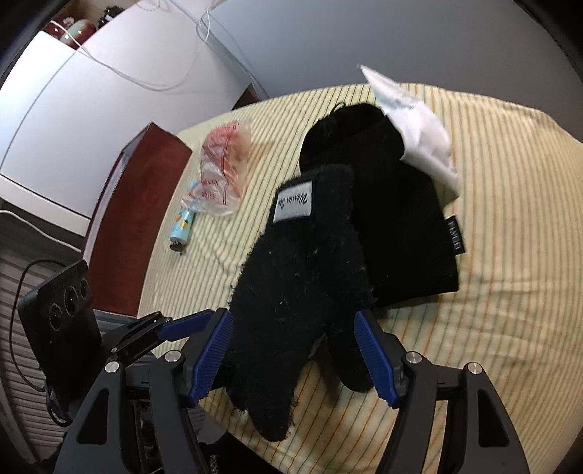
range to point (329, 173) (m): 0.130
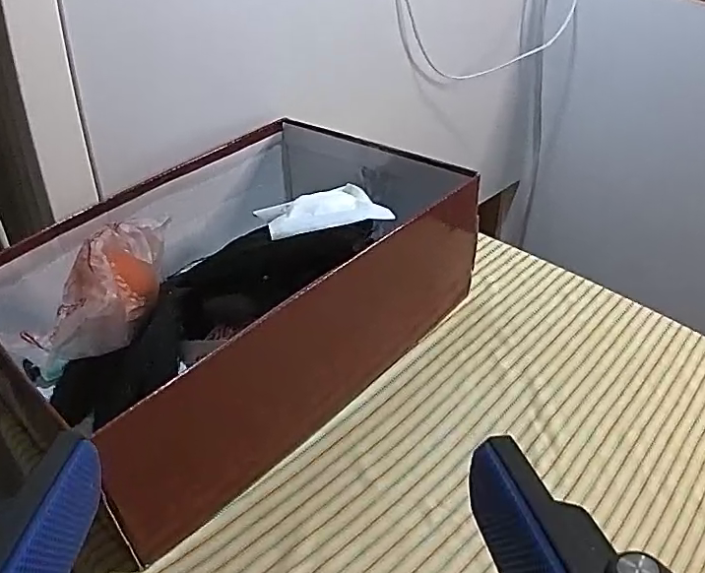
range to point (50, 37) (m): 0.320
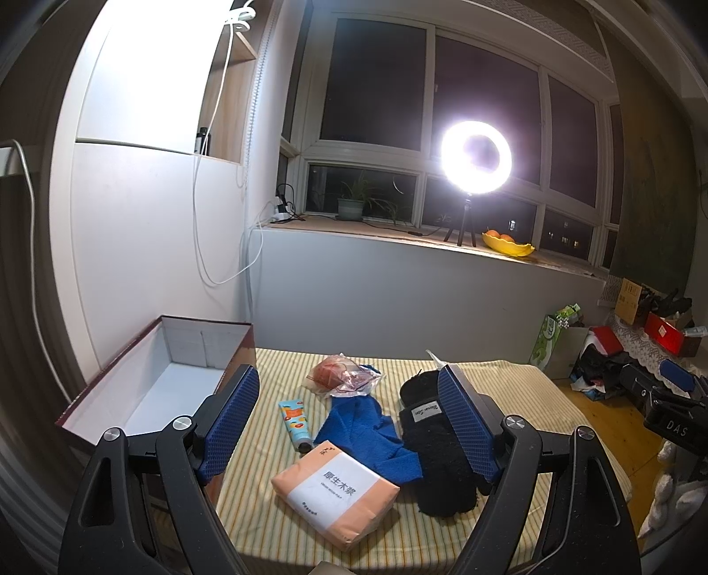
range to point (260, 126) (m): 0.727
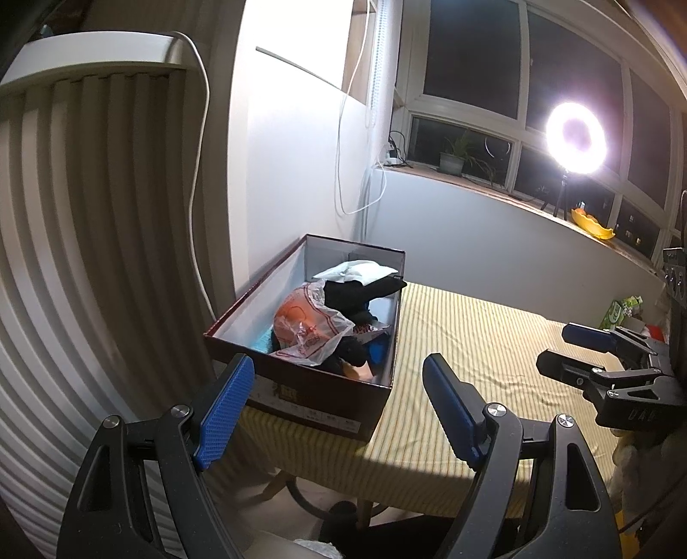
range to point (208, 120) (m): 0.200
